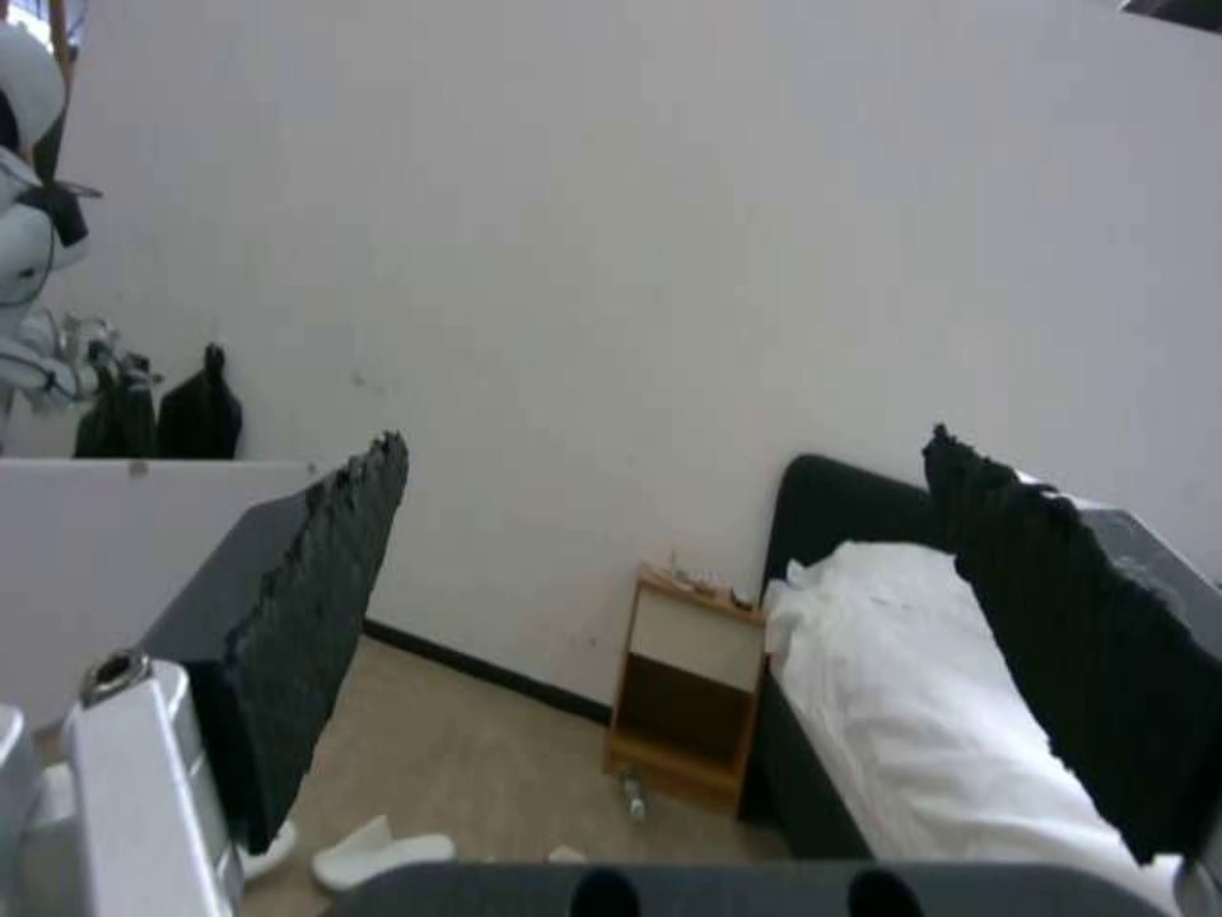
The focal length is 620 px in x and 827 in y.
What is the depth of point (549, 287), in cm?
211.9
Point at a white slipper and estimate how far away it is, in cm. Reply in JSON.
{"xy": [371, 851], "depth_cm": 114.6}
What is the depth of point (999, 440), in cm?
201.3
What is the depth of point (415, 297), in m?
2.161
